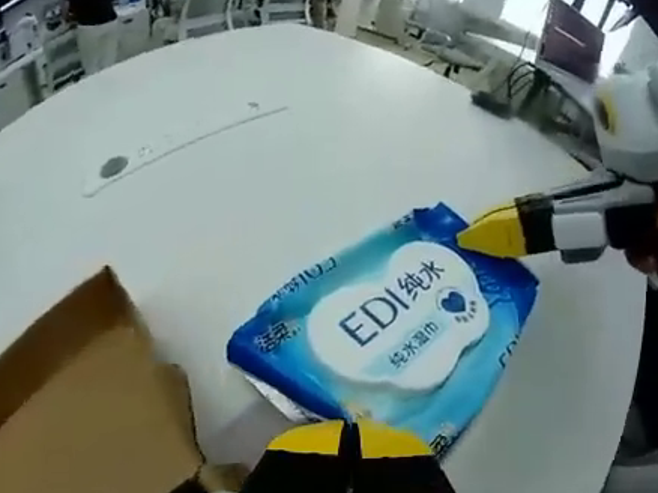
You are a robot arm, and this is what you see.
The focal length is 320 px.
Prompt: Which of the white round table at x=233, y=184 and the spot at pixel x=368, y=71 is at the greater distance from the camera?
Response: spot at pixel x=368, y=71

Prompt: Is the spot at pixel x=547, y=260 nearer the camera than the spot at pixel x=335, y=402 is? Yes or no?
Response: No.

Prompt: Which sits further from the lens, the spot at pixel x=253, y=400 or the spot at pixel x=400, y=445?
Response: spot at pixel x=253, y=400

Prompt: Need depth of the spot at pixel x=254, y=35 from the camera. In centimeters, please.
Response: 72.8

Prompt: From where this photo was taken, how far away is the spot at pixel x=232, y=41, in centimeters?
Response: 68.0

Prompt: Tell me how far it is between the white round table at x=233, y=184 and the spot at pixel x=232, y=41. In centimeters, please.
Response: 62.9

